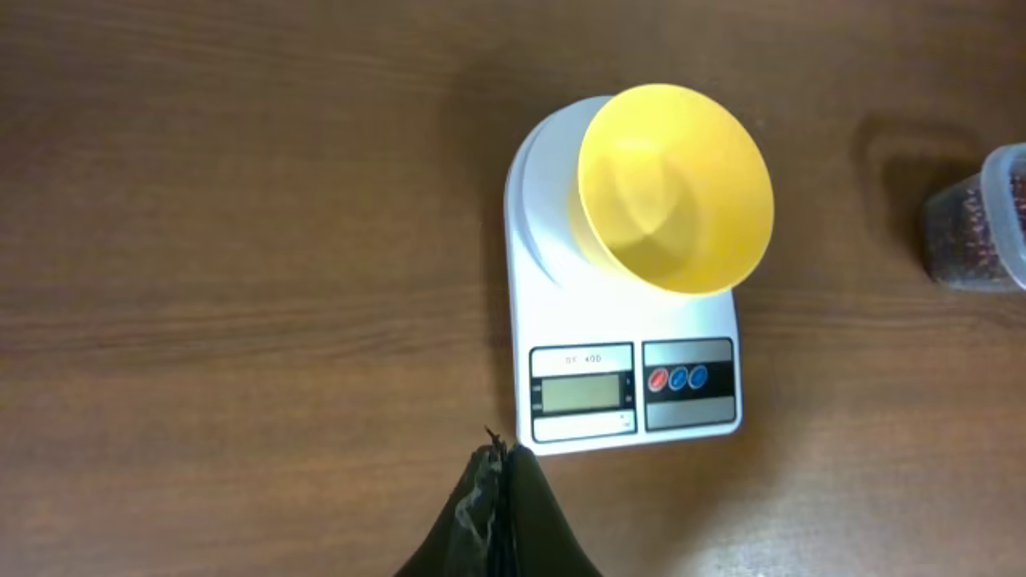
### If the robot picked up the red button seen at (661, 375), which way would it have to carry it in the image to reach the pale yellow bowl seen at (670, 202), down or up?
up

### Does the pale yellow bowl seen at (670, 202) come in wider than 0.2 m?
no

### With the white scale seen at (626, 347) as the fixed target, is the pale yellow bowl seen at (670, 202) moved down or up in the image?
down

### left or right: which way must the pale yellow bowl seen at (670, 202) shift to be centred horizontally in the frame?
left

